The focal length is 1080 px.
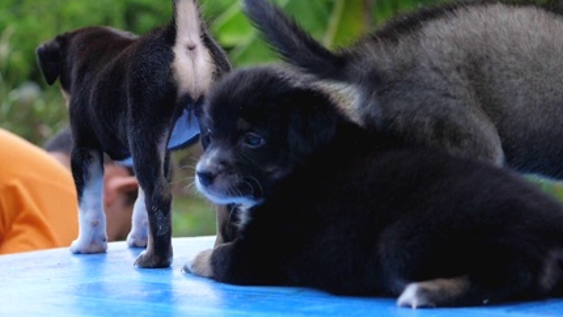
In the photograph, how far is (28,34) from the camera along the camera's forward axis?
1547cm

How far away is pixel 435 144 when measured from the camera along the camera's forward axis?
2890 mm

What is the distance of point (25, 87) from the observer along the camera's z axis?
45.3 ft

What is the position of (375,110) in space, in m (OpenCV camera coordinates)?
(0.25, -0.13, 2.92)

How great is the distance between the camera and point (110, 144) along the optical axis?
11.2ft

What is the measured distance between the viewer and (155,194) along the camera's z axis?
313cm

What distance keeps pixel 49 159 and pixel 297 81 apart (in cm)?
278

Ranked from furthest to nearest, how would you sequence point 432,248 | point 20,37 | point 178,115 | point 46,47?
point 20,37, point 46,47, point 178,115, point 432,248

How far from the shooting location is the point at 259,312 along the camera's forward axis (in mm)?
2468

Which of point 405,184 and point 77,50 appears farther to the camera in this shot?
point 77,50

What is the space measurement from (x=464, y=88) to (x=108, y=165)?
3442 millimetres

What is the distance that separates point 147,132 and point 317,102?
0.55 m

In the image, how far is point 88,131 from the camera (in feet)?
11.6

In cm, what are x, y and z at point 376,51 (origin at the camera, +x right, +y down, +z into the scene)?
(26, -30, 300)

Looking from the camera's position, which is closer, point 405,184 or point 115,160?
point 405,184

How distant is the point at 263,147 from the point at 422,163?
0.46 metres

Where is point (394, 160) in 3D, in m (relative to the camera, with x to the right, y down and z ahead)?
(0.28, 0.00, 2.67)

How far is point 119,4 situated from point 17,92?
5751 mm

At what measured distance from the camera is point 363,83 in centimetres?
293

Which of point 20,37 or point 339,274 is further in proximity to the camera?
point 20,37

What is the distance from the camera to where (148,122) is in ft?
10.2

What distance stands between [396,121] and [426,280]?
54 cm

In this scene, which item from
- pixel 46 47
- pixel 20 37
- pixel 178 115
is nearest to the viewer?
pixel 178 115
